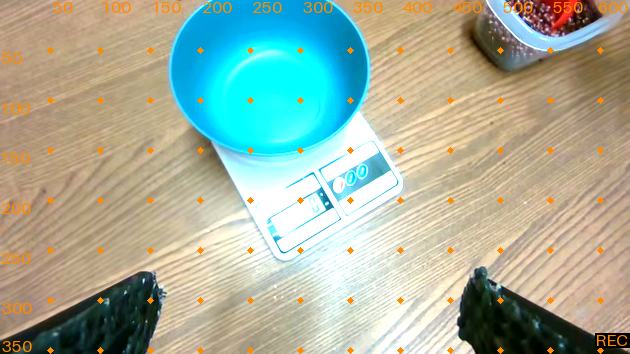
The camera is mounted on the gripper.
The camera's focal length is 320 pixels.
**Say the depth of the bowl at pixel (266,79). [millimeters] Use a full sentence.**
The bowl at pixel (266,79) sits 328 mm from the camera.

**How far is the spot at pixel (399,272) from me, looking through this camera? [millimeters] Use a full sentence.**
The depth of the spot at pixel (399,272) is 323 mm.

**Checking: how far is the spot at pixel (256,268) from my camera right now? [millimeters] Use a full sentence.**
The distance from the camera to the spot at pixel (256,268) is 315 mm.

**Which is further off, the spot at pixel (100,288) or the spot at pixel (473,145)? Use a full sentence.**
From the camera's viewpoint, the farther of the spot at pixel (100,288) and the spot at pixel (473,145) is the spot at pixel (473,145).

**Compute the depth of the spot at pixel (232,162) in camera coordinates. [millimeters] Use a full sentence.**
The camera's distance to the spot at pixel (232,162) comes out to 322 mm.

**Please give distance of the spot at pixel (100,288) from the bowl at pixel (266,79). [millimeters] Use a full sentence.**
The distance of the spot at pixel (100,288) from the bowl at pixel (266,79) is about 258 mm.

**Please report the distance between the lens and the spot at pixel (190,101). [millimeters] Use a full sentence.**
The depth at the spot at pixel (190,101) is 271 mm.

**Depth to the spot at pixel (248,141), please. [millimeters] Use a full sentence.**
Along the camera's viewing axis, the spot at pixel (248,141) is 311 mm out.

